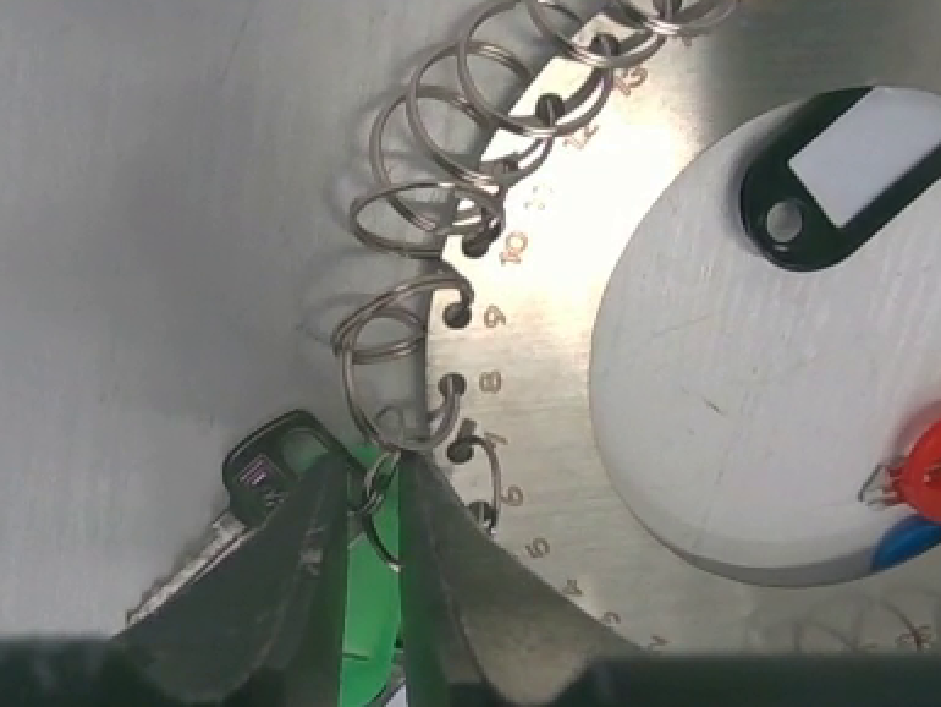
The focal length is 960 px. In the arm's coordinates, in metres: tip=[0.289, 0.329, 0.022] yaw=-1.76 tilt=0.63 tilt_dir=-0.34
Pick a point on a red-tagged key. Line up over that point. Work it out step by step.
Red-tagged key: pixel (932, 478)
Where the gripper would land: (367, 463)
Error right in the picture ≈ 0.104 m
Error up in the picture ≈ -0.010 m
Picture right, in the arm's axes = (cos(yaw), sin(yaw)) = (cos(-1.76), sin(-1.76)) = (-0.188, -0.982)
Picture up, in the arm's axes = (-sin(yaw), cos(yaw)) = (0.982, -0.188)
Move = error right · picture right + error up · picture up = 0.104 · (-0.188, -0.982) + (-0.010) · (0.982, -0.188) = (-0.029, -0.100) m
New position = tip + move = (0.289, 0.329) + (-0.029, -0.100) = (0.260, 0.229) m
Length of the move = √((-0.029)² + (-0.100)²) = 0.104 m
Lined up already (within 0.02 m)? 0.104 ≥ 0.02, so no
